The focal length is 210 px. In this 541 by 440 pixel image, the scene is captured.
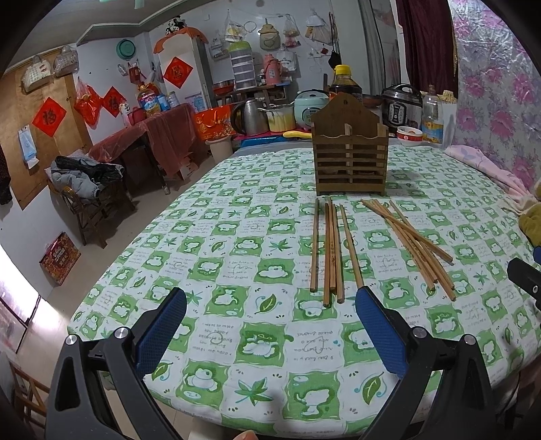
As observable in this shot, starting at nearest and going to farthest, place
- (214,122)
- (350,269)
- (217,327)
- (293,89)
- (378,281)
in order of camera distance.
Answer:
(217,327) < (378,281) < (350,269) < (214,122) < (293,89)

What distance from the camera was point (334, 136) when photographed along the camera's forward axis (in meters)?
0.38

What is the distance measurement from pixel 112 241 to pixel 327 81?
2822 mm

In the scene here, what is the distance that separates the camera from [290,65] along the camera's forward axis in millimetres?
1826

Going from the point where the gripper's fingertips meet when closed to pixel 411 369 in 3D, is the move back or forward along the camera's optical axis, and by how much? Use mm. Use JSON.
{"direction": "back", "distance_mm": 86}

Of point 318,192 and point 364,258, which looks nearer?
point 364,258

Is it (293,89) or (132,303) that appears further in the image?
(293,89)

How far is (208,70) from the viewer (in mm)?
1992

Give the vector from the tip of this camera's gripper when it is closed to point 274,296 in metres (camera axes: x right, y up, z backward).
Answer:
(0.003, -0.036, -0.084)

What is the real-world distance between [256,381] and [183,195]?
478 mm

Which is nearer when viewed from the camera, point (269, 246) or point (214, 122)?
point (269, 246)

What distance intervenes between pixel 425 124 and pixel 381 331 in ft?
3.25

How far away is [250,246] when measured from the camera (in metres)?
0.29

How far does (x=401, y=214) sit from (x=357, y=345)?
245 mm

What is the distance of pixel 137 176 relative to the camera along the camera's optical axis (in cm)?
210.1

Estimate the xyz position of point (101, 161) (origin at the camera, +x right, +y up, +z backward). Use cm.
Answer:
(-158.7, 64.4, -138.1)

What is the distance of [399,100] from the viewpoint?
30.12 inches

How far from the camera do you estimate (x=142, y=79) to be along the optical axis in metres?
1.91

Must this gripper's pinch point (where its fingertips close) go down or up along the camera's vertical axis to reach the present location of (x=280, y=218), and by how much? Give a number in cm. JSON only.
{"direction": "up", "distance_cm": 5.5}

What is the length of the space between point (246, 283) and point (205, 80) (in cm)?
267.8

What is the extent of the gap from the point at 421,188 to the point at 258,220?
36.9 cm

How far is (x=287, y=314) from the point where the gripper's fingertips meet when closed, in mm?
81

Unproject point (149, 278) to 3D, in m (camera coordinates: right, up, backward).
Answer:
(-0.174, -0.067, -0.254)

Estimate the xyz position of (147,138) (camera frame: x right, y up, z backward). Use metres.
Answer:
(-1.017, 0.751, -1.358)

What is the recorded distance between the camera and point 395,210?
31.9 cm

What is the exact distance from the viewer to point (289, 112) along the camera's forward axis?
100.4 centimetres

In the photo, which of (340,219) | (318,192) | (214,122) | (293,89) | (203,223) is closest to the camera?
(340,219)
